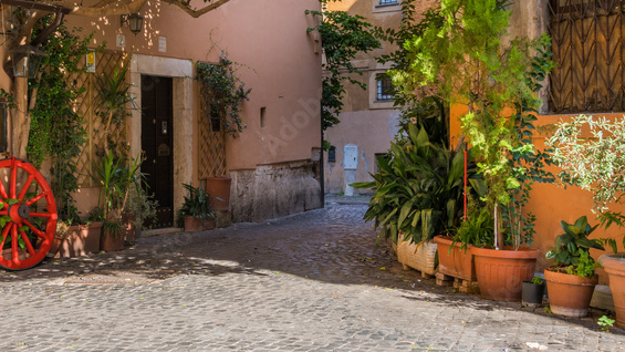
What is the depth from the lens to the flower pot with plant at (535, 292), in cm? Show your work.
Opposite edges: (534, 274), (534, 306)
Physical span parallel to the image plane ≈ 26.8 cm
Apparent span = 306 - 274 = 32 px
Focal length ≈ 860 px
Distance = focal length × physical span / apparent span = 860 × 26.8 / 32 = 720.2 cm
